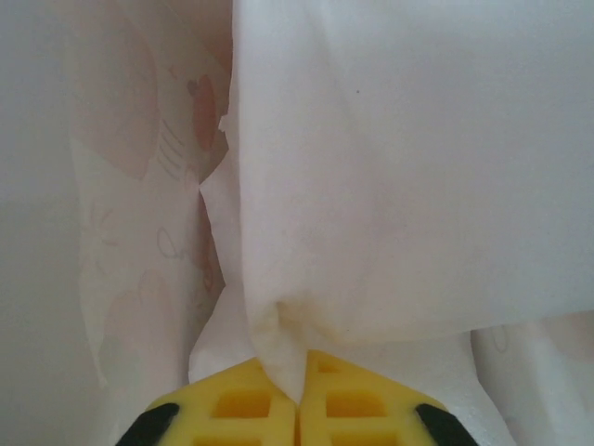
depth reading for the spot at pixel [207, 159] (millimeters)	171
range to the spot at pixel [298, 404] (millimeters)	65
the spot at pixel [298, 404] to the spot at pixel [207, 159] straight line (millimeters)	130
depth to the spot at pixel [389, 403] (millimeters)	65
